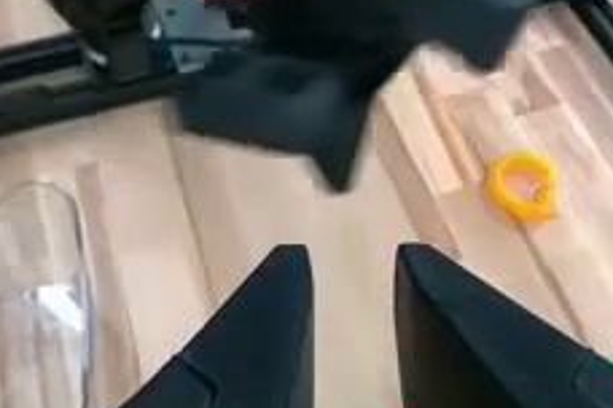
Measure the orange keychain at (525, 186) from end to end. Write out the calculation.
Physical size: about 4.7 cm
Endpoints: (487, 186), (555, 186)
Size in the image = 555 - 487 = 68 px
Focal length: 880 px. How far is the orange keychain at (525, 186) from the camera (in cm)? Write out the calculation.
Depth = focal length * physical size / size in the image = 880 * 4.7 / 68 = 60.8 cm
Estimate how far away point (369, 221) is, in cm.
59.6
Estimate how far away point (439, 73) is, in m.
0.677
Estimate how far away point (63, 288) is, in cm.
56.9
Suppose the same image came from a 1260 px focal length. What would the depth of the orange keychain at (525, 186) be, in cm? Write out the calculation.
Depth = focal length * physical size / size in the image = 1260 * 4.7 / 68 = 87.1 cm
